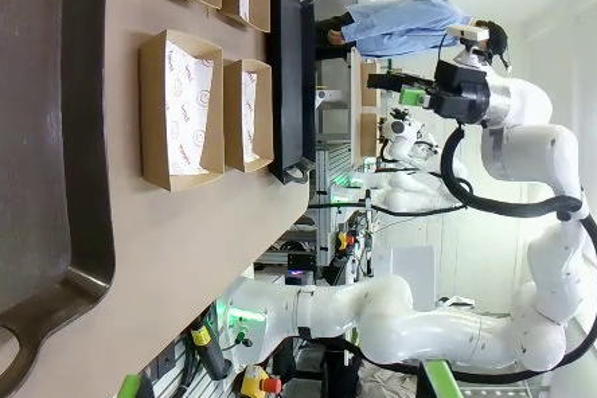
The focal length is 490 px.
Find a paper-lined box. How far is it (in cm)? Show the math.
Pixel: (182, 151)
Edge pixels: (180, 32), (183, 188)
Apparent size = sqrt((183 - 180)^2 + (188 - 32)^2) = 156 px
Real size: about 15.6 cm
Depth = focal length * real size / apparent size = 490 * 15.6 / 156 = 49.0 cm
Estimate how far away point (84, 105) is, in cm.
31.1
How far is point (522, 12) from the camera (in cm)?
424.1
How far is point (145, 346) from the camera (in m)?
0.434
